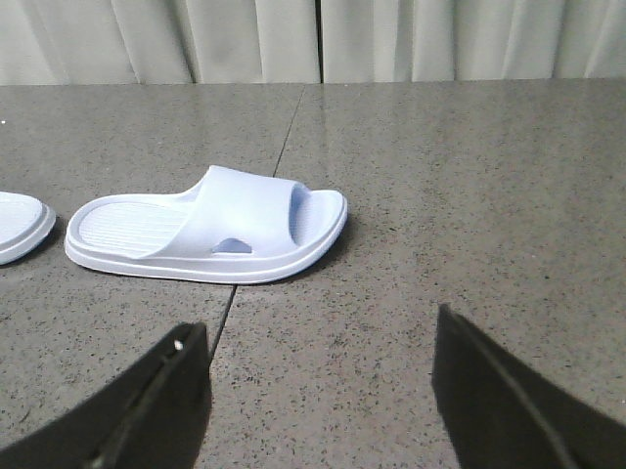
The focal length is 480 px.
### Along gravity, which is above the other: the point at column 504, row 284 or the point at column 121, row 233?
point at column 121, row 233

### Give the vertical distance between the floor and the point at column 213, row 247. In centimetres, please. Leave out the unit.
2.9

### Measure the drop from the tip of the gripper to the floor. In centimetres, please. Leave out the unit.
16.9

